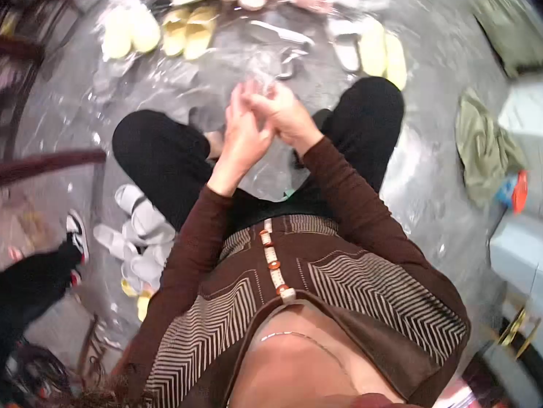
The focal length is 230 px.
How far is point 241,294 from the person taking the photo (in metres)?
0.230

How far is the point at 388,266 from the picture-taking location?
206 millimetres

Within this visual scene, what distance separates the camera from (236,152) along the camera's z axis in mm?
321

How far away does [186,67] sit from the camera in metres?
0.711

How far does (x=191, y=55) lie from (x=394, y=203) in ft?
3.111

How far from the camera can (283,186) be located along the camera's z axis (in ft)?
2.717

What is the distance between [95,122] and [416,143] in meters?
1.373

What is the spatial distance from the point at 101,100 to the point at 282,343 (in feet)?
3.491

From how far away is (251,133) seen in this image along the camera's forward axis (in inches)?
12.67

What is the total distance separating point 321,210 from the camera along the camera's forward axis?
373 millimetres

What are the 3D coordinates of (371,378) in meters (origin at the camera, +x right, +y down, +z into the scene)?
(0.079, 0.130, 0.119)

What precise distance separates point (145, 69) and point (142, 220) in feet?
2.015

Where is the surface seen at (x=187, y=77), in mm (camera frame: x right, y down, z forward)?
(-310, -484, 715)

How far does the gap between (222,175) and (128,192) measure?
689 mm

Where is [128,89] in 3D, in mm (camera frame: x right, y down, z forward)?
(-582, -481, 700)

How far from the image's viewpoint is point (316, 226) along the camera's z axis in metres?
0.369

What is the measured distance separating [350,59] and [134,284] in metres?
1.350

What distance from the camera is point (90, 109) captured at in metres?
0.688
